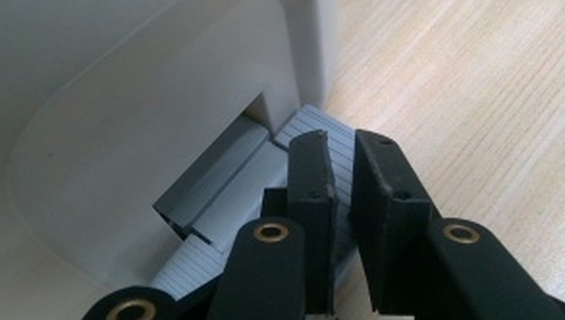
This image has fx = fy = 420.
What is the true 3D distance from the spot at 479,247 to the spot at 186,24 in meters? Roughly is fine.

Somewhere around 0.06 metres.

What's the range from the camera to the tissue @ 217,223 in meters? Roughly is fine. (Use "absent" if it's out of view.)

absent

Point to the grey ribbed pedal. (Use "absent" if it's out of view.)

226,201

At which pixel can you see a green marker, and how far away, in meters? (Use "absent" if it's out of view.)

absent

